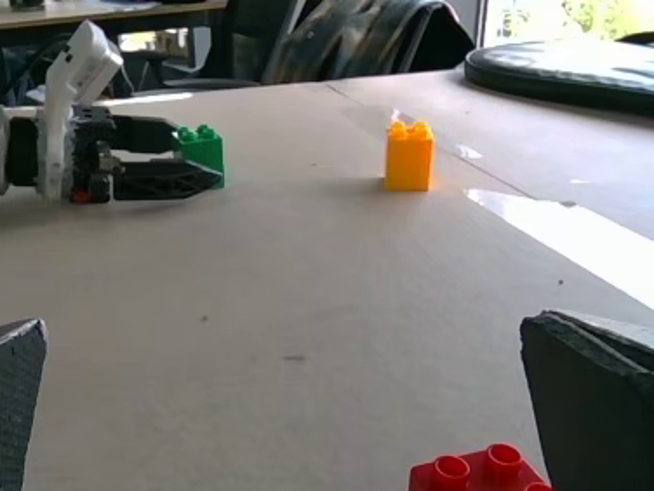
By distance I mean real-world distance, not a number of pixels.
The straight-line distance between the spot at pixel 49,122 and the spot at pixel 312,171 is 197 mm.
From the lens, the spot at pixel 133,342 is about 305 mm away.
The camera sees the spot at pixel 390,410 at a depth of 268 mm.
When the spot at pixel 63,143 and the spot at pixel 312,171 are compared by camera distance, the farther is the spot at pixel 312,171.
